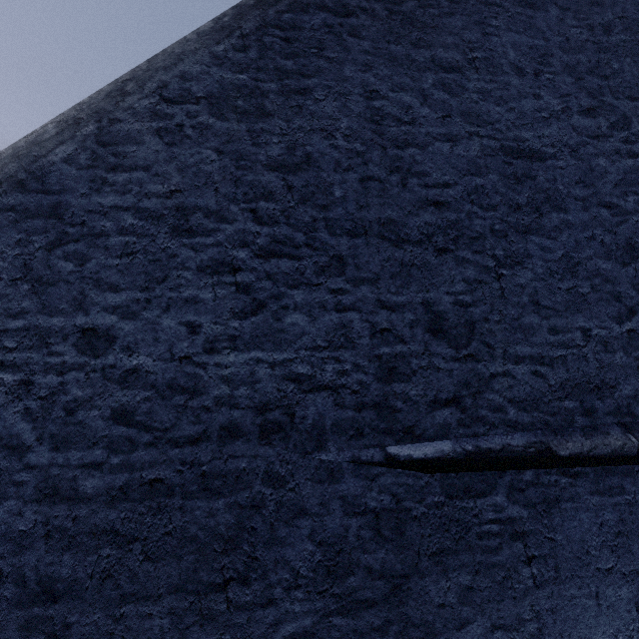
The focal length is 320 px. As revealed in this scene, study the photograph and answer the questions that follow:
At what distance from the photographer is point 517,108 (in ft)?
8.70

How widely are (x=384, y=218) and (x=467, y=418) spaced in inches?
60.0

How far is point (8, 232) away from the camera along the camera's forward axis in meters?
2.05

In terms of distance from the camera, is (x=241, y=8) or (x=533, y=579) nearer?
(x=533, y=579)

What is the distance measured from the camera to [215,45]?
8.04 feet

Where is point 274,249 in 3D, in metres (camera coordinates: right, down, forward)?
(-0.32, -0.49, 2.22)

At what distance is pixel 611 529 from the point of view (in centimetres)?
215

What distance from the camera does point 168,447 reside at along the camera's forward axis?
6.36ft

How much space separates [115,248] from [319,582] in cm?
245

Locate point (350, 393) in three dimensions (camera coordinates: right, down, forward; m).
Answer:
(0.21, 0.49, 2.11)

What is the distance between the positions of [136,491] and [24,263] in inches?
62.6

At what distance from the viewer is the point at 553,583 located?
6.72 ft

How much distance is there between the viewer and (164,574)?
1.83 meters

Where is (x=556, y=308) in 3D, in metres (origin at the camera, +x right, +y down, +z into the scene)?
(1.76, -0.09, 2.37)

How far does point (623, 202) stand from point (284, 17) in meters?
3.12

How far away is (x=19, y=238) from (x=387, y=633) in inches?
131

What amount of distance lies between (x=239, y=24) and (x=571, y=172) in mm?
2906

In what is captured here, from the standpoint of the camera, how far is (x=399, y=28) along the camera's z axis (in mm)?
2668

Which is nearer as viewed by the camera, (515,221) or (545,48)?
(515,221)

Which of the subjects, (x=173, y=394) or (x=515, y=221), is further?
(x=515, y=221)

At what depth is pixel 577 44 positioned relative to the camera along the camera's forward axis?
9.30 feet

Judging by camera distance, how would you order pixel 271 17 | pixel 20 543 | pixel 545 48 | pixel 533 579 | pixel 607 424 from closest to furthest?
1. pixel 20 543
2. pixel 533 579
3. pixel 607 424
4. pixel 271 17
5. pixel 545 48

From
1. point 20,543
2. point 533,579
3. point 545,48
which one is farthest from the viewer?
point 545,48
